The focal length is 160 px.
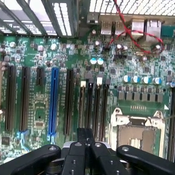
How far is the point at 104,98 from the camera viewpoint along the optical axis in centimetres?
21.9

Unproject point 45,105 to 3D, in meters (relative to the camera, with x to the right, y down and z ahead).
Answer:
(-0.059, 0.024, 0.219)

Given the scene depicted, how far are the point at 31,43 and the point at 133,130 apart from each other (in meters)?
0.19

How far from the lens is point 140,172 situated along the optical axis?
9.8cm

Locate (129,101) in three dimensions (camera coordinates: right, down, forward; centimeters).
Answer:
(5.7, 1.9, 22.5)

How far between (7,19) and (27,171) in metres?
0.15

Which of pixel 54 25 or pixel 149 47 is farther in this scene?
pixel 149 47

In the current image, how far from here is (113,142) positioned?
224 mm

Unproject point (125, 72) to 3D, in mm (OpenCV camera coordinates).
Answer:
(52, -20, 224)

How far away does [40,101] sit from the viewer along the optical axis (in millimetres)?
219

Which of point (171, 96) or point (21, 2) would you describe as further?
point (171, 96)

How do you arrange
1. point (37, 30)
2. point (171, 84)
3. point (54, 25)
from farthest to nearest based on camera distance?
point (171, 84), point (37, 30), point (54, 25)

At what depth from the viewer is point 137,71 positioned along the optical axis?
22.4 centimetres

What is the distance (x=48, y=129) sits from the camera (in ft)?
0.70

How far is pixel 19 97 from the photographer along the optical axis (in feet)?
0.71

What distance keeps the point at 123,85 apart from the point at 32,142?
0.15 metres

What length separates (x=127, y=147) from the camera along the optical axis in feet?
0.36

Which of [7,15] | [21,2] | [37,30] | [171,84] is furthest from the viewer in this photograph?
[171,84]

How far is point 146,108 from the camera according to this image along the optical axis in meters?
0.23

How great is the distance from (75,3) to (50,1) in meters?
0.02

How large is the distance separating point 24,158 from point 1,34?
0.19m

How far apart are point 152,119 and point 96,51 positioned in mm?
119
